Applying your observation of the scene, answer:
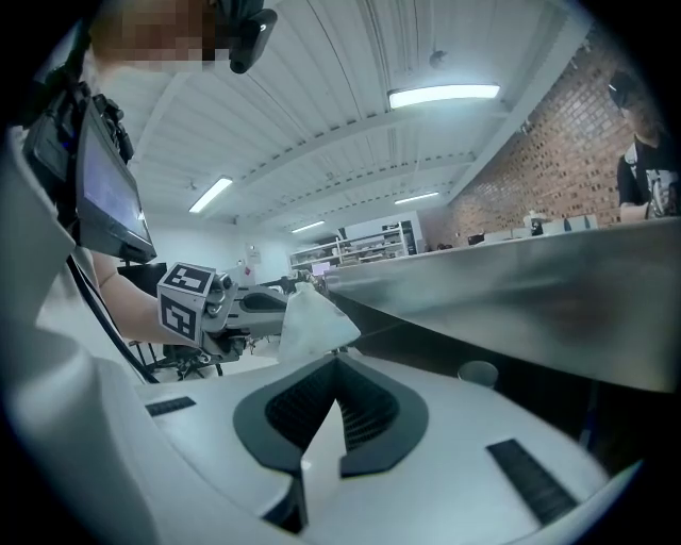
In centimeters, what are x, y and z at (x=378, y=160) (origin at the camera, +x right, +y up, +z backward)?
(59.9, 179.4, -227.7)

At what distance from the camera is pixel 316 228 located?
13.347ft

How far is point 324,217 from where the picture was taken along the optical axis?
396.2cm

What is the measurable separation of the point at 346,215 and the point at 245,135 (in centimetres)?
277.5

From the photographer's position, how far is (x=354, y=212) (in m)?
3.747

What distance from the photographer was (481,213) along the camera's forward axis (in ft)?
7.411

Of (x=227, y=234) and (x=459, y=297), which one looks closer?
(x=459, y=297)

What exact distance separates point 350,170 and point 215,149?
2.041 meters

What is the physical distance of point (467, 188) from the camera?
2501mm

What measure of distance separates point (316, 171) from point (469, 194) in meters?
2.924

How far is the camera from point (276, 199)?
3.020 metres

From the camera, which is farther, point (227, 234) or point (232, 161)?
point (227, 234)

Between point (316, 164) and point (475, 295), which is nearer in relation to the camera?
point (475, 295)

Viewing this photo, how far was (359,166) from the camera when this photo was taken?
242.5cm

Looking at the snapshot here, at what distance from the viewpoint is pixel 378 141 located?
5.947 ft

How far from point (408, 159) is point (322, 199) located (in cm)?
184.4

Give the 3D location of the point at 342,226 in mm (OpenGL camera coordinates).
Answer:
(19, 1107, -3909)
